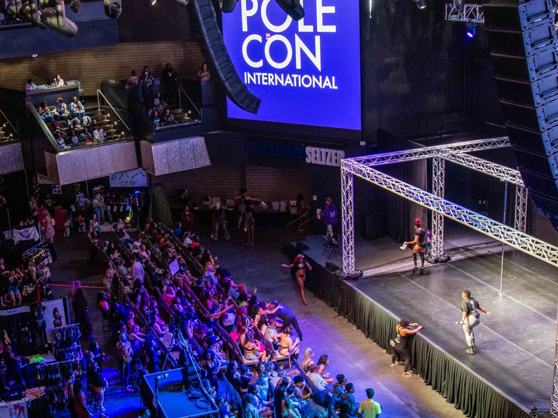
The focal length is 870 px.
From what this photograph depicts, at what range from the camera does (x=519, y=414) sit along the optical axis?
13.3m

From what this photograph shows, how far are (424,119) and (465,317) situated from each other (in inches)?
335

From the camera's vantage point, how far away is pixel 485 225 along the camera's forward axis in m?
14.7

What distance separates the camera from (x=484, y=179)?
74.0 feet

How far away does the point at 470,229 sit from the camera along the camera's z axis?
70.9ft

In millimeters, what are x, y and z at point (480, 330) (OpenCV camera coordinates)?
(3624, 2217, 16072)

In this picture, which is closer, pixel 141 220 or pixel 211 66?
pixel 211 66

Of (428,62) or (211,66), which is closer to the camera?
(211,66)

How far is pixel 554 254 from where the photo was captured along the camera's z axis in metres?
12.9

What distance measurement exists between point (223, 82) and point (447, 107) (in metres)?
7.89

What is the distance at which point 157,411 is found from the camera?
44.6ft

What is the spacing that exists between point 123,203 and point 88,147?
6.96ft

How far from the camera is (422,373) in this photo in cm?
1591

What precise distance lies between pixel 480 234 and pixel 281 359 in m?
7.76

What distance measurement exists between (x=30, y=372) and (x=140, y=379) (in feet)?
6.63

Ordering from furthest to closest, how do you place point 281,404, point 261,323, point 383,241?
point 383,241
point 261,323
point 281,404

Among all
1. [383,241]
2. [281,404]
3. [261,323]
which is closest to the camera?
[281,404]

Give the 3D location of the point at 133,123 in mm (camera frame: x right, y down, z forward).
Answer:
(-4141, -2439, 24519)

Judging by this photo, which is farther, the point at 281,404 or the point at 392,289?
the point at 392,289

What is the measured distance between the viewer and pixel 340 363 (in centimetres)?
1647

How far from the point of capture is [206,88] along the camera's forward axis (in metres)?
24.5

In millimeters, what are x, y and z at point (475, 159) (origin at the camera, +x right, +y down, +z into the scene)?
(3790, -957, 17312)

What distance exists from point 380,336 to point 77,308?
615cm
